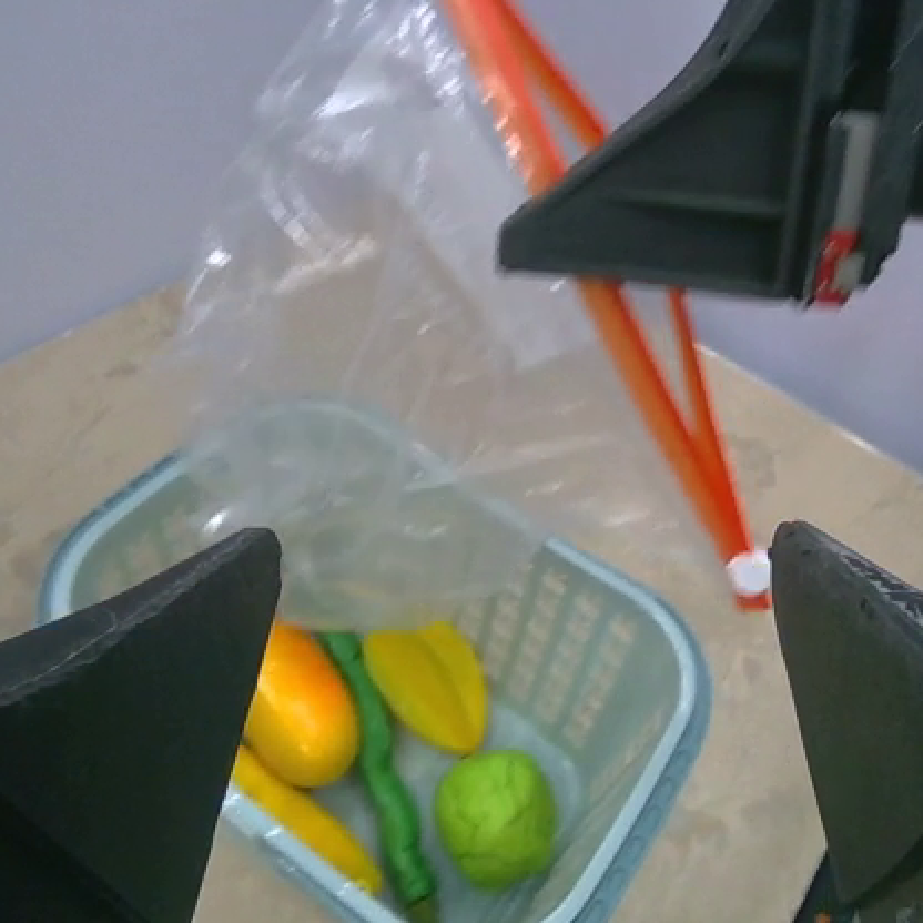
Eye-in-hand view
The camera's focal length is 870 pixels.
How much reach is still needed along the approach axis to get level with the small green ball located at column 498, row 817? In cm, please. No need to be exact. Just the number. 6
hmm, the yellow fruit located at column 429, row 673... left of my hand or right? left
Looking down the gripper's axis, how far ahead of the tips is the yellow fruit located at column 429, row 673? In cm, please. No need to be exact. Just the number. 15
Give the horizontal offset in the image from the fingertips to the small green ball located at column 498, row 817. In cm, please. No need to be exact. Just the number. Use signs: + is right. -3
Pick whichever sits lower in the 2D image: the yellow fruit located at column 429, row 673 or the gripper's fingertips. the yellow fruit located at column 429, row 673
